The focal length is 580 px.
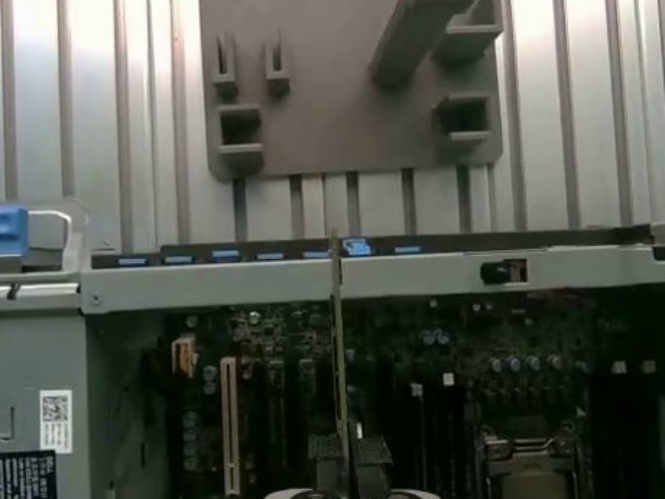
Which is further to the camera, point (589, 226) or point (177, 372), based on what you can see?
point (589, 226)

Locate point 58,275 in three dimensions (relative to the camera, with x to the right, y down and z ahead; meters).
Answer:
(-0.112, 0.011, 0.228)

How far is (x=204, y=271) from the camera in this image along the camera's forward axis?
229 millimetres

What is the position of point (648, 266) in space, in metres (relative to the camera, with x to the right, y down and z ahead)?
(0.141, 0.008, 0.260)

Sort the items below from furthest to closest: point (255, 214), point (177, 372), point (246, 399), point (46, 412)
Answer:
point (255, 214)
point (246, 399)
point (177, 372)
point (46, 412)

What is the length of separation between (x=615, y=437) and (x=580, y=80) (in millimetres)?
253

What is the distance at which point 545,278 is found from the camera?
241mm

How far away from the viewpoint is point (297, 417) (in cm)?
37.9

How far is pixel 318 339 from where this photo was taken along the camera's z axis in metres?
0.383

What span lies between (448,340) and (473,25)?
0.221m

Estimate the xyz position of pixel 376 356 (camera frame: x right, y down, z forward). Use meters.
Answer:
(0.029, 0.071, 0.385)

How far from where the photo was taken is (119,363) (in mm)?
276

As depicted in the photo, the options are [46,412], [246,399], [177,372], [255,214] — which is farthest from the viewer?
[255,214]

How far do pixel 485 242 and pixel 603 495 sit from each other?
0.618 ft

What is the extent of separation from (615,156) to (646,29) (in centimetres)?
9.9

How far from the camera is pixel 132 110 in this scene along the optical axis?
1.297 feet

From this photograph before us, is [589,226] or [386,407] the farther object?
[589,226]

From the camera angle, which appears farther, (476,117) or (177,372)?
(476,117)

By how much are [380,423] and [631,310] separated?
0.188m

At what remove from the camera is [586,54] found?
1.388ft

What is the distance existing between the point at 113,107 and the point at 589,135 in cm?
34.1

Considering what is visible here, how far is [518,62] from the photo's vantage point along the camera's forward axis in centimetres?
41.9

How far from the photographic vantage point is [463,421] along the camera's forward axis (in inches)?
15.23
